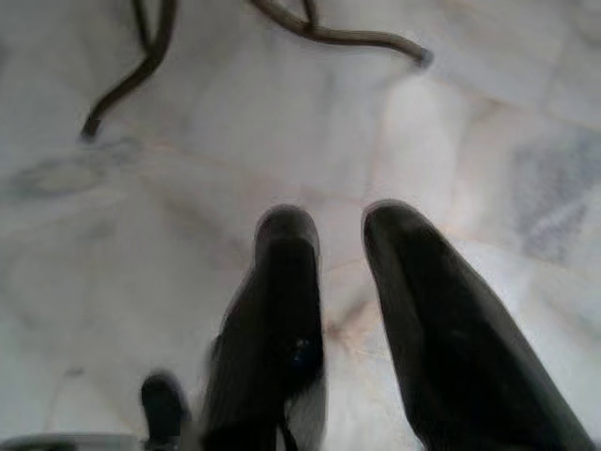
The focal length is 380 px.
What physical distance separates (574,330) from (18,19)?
50.60 inches

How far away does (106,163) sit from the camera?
2.417ft

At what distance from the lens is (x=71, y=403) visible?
0.647m

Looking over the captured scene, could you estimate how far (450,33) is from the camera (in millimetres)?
740

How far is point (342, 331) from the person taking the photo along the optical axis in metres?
0.639

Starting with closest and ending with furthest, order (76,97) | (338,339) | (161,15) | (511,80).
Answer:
(161,15) → (338,339) → (511,80) → (76,97)

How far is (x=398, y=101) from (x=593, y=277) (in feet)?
1.460

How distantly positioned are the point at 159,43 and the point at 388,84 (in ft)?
1.287

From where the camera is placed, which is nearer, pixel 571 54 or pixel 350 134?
pixel 350 134

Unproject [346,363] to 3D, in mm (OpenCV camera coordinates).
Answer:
(76, 236, 634)

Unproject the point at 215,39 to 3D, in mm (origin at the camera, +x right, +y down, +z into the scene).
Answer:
(-183, -386, 801)

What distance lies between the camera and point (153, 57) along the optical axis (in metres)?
0.574

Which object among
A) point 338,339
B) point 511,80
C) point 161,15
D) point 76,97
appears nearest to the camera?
point 161,15

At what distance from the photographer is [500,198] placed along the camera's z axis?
0.655 meters

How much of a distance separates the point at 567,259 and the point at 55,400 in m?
0.907

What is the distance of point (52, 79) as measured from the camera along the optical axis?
82.7 cm

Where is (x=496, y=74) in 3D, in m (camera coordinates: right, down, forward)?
(0.375, -0.283, 0.725)

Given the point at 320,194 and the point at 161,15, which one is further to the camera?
the point at 320,194

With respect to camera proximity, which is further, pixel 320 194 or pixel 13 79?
pixel 13 79

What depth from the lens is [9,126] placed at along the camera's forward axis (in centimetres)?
81.0

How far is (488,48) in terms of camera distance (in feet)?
2.445

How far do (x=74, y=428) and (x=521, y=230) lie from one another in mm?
835

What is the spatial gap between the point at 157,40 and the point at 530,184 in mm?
643
